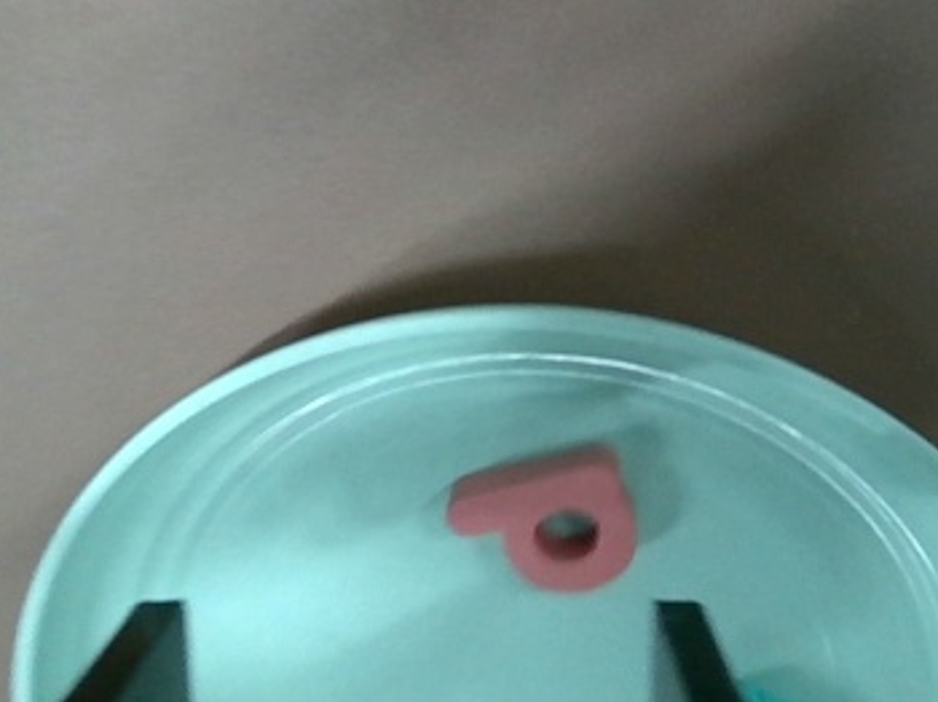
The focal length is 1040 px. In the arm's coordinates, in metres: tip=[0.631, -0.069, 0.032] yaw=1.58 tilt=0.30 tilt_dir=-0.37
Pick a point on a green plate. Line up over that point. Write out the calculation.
Green plate: at (907, 480)
Where the gripper would land: (449, 521)
Gap right in the picture: about 0.077 m
Gap up in the picture: about 0.020 m
Picture right, in the arm's axes = (cos(yaw), sin(yaw)) = (cos(1.58), sin(1.58)) = (-0.009, 1.000)
Picture up, in the arm's axes = (-sin(yaw), cos(yaw)) = (-1.000, -0.009)
Move = gap right * picture right + gap up * picture up = 0.077 * (-0.009, 1.000) + 0.020 * (-1.000, -0.009) = (-0.021, 0.077) m
New position = tip + move = (0.631, -0.069) + (-0.021, 0.077) = (0.610, 0.008) m
Distance to move = sqrt((-0.021)^2 + 0.077^2) = 0.080 m
Lined up before the move (within 0.02 m)? 0.080 >= 0.02, so no
